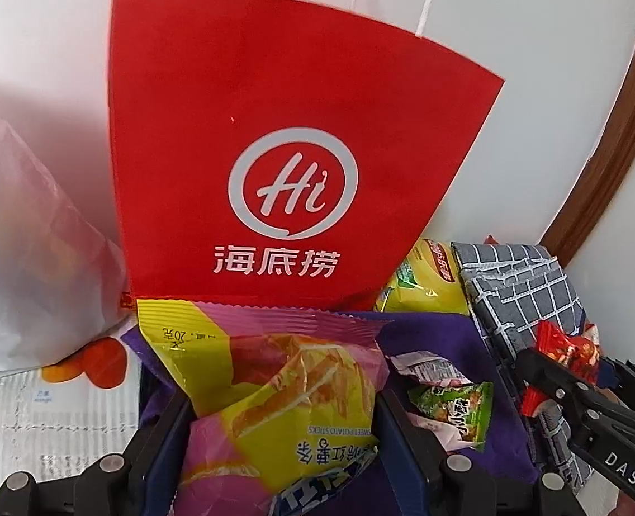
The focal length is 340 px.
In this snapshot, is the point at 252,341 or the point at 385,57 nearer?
the point at 252,341

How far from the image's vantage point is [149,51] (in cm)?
12.9

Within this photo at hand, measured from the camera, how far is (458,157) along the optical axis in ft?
0.723

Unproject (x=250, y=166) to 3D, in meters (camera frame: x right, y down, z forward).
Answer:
(-0.038, -0.055, 0.197)

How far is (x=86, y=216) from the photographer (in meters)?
0.283

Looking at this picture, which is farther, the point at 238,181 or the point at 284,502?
the point at 238,181

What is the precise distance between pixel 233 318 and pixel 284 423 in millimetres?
38

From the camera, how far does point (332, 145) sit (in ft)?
0.653

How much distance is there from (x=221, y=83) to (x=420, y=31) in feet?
0.755

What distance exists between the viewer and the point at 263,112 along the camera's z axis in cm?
17.4

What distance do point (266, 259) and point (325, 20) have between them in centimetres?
16.8

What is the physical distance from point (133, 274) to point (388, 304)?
0.784 feet

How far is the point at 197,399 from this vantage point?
0.294ft

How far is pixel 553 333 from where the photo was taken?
0.521 ft

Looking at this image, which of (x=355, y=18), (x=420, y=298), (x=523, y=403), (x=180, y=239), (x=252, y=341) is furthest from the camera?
(x=420, y=298)

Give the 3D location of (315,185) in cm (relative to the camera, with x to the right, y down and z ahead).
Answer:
(-0.1, -4.7, 21.7)

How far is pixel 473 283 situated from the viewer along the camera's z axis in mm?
361
